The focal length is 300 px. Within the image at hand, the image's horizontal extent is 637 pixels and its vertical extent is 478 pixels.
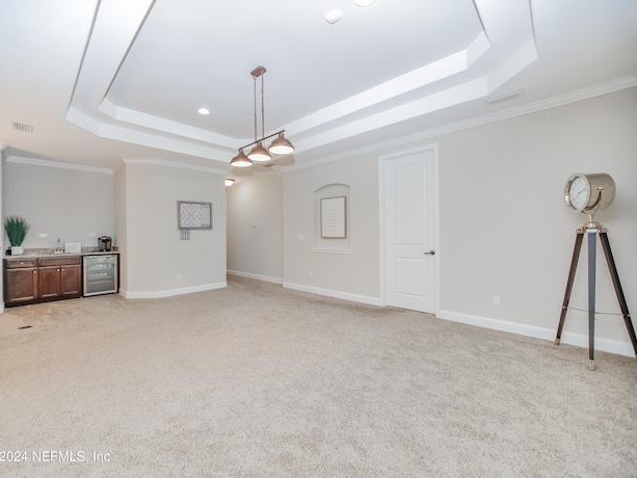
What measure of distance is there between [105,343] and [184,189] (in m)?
3.49

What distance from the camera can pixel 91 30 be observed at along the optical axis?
7.06 ft

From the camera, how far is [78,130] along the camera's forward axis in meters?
4.01

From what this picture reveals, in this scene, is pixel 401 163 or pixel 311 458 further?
pixel 401 163

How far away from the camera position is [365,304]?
193 inches

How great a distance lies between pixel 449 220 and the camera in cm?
399

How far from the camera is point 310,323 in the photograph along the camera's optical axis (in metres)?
3.91

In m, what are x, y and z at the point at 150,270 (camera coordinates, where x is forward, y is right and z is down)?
(5.62, -3.18, 0.60)

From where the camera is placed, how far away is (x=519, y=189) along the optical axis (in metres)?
3.42

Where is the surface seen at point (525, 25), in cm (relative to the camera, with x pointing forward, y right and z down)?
(235, 165, -170)

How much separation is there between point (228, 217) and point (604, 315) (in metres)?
8.08

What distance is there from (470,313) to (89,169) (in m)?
7.45

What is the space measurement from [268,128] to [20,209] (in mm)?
4834

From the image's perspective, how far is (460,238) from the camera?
3.89 meters

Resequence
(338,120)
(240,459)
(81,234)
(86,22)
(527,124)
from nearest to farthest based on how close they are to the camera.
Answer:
(240,459)
(86,22)
(527,124)
(338,120)
(81,234)

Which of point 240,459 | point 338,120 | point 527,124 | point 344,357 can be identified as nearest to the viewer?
point 240,459

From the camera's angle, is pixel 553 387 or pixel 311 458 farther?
pixel 553 387

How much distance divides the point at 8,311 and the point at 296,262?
15.5 feet

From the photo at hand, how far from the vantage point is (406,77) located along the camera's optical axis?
3.43 m

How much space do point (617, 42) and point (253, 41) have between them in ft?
9.62

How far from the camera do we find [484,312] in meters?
3.69

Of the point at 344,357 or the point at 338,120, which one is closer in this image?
the point at 344,357

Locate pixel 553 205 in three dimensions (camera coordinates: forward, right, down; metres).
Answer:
(3.21, 2.55, -0.37)
